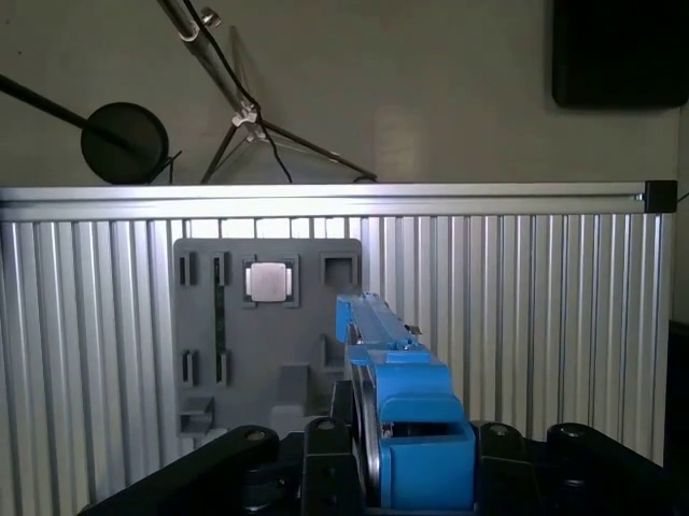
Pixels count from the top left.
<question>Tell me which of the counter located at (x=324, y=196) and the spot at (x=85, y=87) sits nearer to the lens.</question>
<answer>Pretty sure it's the counter located at (x=324, y=196).</answer>
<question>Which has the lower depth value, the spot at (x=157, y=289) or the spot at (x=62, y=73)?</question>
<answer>The spot at (x=157, y=289) is in front.</answer>
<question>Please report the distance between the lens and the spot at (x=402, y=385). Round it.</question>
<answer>Approximately 0.11 m.</answer>
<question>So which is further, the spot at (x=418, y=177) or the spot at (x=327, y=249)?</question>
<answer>Looks like the spot at (x=418, y=177).</answer>
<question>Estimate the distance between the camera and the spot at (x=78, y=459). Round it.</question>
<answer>I'd estimate 0.47 m.</answer>
